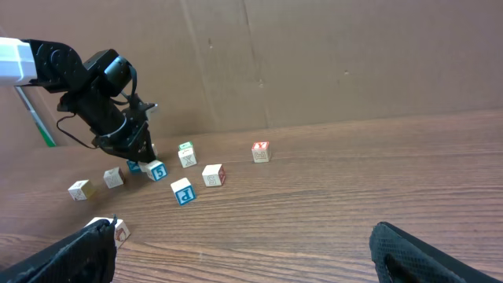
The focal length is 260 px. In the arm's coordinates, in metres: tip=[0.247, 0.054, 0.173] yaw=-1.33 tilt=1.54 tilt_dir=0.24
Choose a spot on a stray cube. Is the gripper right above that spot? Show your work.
Stray cube: at (261, 150)
Going straight down, the gripper lands: below the image
Gap right in the image ~ -0.011 m
Gap up in the image ~ 0.364 m
Image right, in the arm's axes = (cos(yaw), sin(yaw)) = (cos(-1.33), sin(-1.33)) = (0.238, -0.971)
Image up, in the arm's axes = (-sin(yaw), cos(yaw)) = (0.971, 0.238)
Move = gap right * image right + gap up * image up = -0.011 * (0.238, -0.971) + 0.364 * (0.971, 0.238) = (0.351, 0.097) m
Target = tip + move = (0.247, 0.054) + (0.351, 0.097) = (0.598, 0.151) m
Distance to move = sqrt(0.351**2 + 0.097**2) = 0.364 m
Lined up (within 0.02 m)? 0.364 >= 0.02, so no
